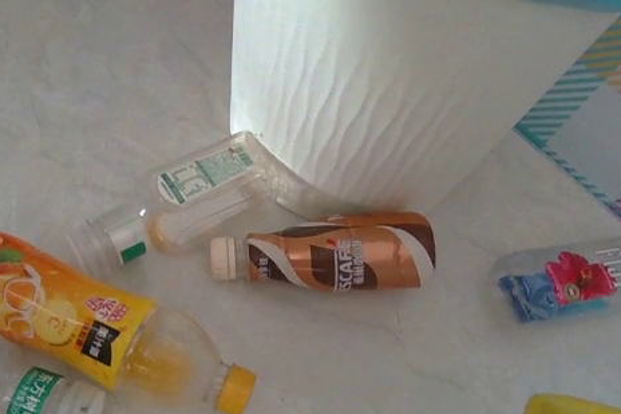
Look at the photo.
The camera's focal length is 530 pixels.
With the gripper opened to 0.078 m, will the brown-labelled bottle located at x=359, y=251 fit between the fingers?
yes

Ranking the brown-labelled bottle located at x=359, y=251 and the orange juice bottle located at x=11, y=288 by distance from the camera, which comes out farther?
Given the brown-labelled bottle located at x=359, y=251 and the orange juice bottle located at x=11, y=288, the farther one from the lens is the brown-labelled bottle.

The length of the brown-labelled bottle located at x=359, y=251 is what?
Measured along its longest side, the brown-labelled bottle located at x=359, y=251 is about 0.162 m.

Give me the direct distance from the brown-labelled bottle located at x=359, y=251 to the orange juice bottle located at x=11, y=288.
The orange juice bottle located at x=11, y=288 lies at a distance from the brown-labelled bottle located at x=359, y=251 of about 0.233 m.

